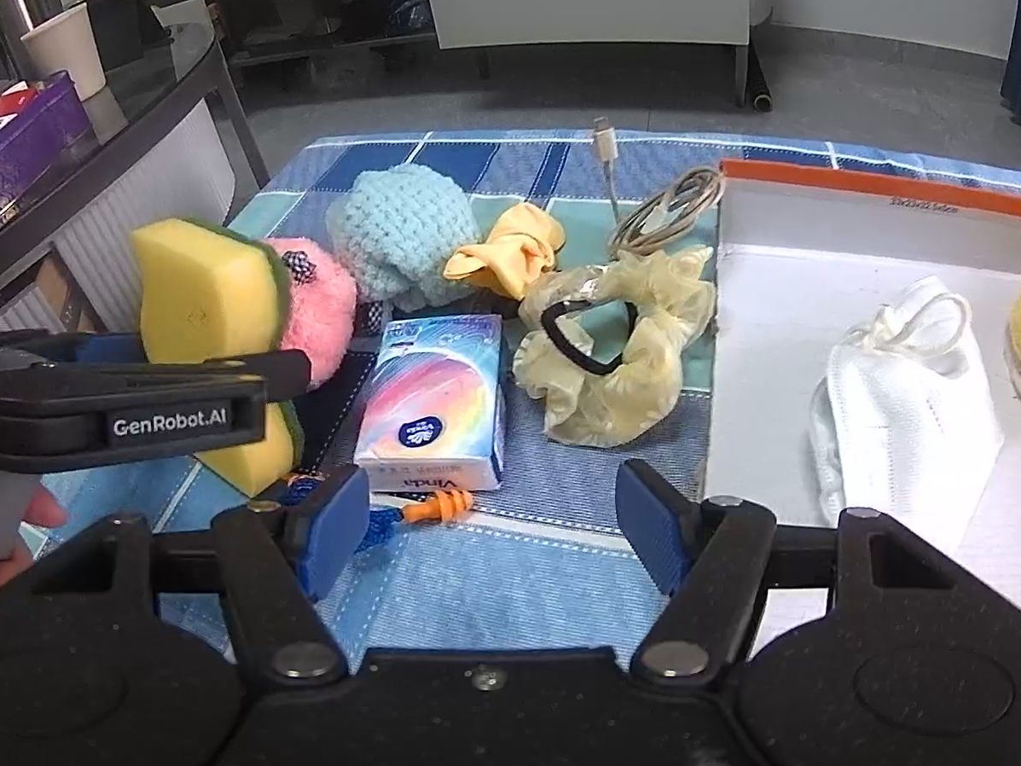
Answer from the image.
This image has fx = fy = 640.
- the rainbow-printed tissue pack grasp width: 5 cm
- the rainbow-printed tissue pack range from camera: 21 cm
